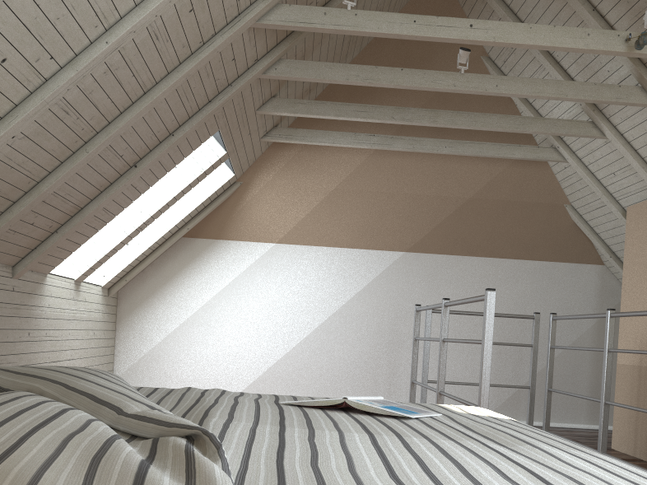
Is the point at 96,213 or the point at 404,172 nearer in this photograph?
the point at 96,213

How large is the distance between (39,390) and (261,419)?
0.45 meters

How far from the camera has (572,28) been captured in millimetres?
3173

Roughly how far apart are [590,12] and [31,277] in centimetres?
310

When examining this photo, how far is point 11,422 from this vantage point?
79 cm

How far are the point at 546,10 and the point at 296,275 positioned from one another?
2559 millimetres

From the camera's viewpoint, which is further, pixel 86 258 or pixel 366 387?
pixel 366 387

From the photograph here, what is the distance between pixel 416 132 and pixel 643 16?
6.27ft

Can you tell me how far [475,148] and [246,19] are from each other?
2.34 meters

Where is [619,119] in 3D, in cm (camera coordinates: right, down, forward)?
(167, -68, 423)

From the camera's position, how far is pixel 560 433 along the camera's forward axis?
5146 mm

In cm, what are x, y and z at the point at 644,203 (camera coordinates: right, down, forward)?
(194, -23, 445)

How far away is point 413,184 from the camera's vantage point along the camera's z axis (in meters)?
5.40

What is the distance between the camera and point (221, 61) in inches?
130

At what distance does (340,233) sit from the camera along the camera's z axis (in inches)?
221

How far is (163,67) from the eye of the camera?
2923 mm

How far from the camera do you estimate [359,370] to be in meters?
5.56

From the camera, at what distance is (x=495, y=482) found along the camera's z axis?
2.67 feet

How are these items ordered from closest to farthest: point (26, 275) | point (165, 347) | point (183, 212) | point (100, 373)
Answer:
point (100, 373) → point (26, 275) → point (183, 212) → point (165, 347)

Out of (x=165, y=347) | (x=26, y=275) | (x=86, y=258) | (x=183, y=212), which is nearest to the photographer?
(x=26, y=275)

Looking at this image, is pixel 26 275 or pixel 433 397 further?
pixel 433 397

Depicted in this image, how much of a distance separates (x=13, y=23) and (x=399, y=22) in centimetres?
163

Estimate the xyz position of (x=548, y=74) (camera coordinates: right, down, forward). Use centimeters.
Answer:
(135, -99, 451)
